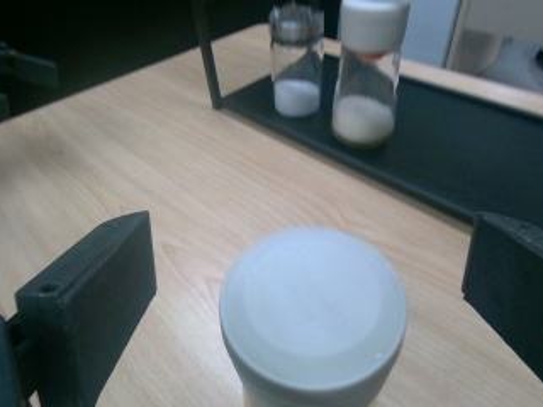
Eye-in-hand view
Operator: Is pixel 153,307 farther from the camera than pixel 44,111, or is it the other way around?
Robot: pixel 44,111
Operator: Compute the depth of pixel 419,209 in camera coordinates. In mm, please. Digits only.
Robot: 332
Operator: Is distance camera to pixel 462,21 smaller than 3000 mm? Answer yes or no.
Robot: Yes
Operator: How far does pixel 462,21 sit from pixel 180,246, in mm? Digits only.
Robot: 1624
